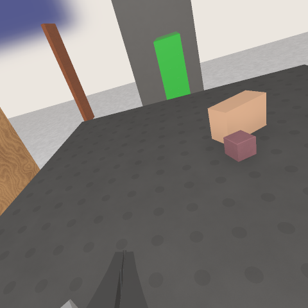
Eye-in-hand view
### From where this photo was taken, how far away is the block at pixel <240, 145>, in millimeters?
Around 320 millimeters.

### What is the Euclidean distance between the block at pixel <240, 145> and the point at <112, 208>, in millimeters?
~212 millimeters

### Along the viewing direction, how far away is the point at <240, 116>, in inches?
Looks like 14.4 inches.

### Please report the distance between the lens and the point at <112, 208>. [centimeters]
31.5 centimeters, roughly.

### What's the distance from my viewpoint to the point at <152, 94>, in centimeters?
Estimated at 216.2 centimeters.

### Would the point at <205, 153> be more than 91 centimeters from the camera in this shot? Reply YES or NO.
NO

